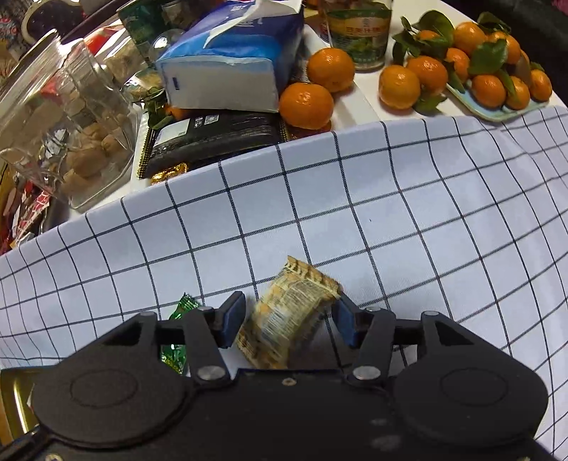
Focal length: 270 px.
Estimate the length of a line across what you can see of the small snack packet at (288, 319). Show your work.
Actual size ~ 3.3 cm
Opposite edges: (259, 299), (309, 333)
Size in pixels = sqrt((309 - 259)**2 + (333 - 299)**2) = 60 px
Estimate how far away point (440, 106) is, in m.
0.215
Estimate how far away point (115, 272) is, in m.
0.186
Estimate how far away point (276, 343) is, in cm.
13.4
